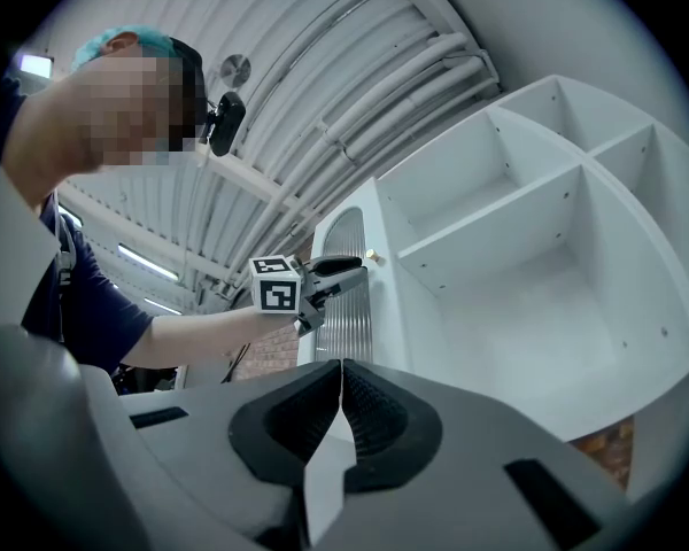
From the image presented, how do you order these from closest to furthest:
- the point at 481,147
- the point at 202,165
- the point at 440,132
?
1. the point at 481,147
2. the point at 440,132
3. the point at 202,165

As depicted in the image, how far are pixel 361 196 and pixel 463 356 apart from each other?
52.0 centimetres

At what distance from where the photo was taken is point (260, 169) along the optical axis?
1.35 m

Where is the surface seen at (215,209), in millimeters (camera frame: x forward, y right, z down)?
(1663, -1502, -760)

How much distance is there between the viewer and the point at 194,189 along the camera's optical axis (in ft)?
4.58

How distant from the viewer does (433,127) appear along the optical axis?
821 mm

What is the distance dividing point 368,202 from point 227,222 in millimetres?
2075

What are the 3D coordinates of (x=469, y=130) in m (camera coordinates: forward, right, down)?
(0.331, 0.348, -0.403)

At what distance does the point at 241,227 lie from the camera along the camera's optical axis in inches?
75.41

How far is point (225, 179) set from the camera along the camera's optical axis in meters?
1.39

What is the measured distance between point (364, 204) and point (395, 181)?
0.483 feet

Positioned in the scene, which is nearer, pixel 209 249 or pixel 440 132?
pixel 440 132

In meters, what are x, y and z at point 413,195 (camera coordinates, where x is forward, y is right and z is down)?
(0.530, 0.235, -0.269)

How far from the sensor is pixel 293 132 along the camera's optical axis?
1.09 meters

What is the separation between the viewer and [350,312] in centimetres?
37.3

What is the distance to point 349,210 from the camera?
1.754 ft

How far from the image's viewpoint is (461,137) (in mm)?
354

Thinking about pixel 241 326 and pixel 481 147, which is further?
pixel 481 147

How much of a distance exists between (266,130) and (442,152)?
53.72 inches

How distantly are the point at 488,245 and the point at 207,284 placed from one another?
12.423 feet

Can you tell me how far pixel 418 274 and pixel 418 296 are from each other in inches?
2.02

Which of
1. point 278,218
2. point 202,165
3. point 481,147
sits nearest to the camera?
point 481,147

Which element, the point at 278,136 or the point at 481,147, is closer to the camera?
the point at 481,147
